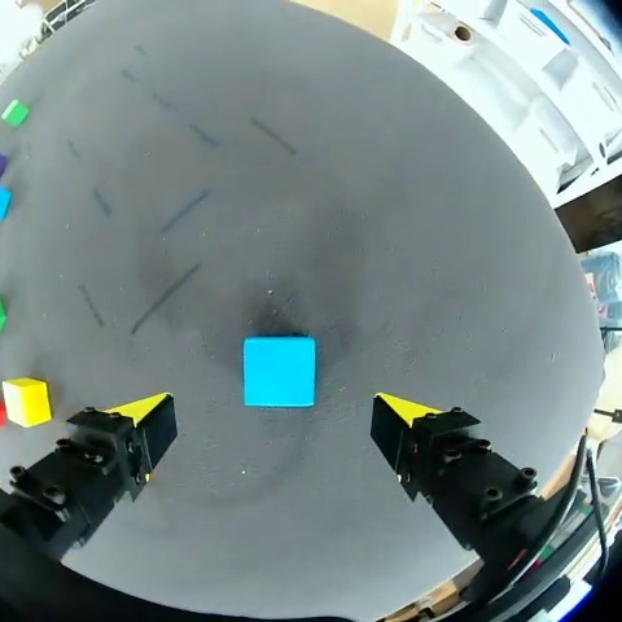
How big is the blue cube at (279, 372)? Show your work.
True span ≈ 2.9 cm
Edge pixels: (244, 372), (314, 372)
Span in pixels = 314 − 244 = 70 px
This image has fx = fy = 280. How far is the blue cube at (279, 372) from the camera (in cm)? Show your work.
Distance from the camera = focal length × true span ÷ span in pixels = 280 × 2.9 ÷ 70 = 11.6 cm
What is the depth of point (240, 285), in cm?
14.7
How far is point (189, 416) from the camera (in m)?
0.141
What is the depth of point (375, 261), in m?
0.147
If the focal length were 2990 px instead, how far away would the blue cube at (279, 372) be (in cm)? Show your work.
Distance from the camera = focal length × true span ÷ span in pixels = 2990 × 2.9 ÷ 70 = 123.9 cm
